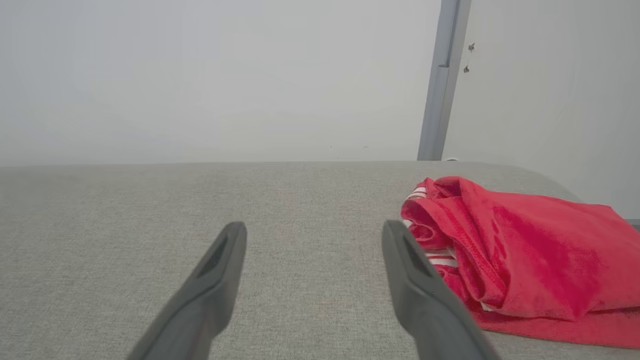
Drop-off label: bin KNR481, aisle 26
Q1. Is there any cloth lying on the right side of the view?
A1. Yes, there is a cloth lying on the right side.

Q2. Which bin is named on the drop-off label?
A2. The label names bin KNR481.

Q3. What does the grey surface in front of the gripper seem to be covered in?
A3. Woven fabric

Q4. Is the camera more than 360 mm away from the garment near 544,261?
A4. No

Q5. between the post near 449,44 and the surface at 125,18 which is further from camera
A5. post near 449,44

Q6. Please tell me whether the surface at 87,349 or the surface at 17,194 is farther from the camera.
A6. surface at 17,194

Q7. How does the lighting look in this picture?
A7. Bright, even and slightly hazy

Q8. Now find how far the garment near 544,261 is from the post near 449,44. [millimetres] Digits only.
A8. 430

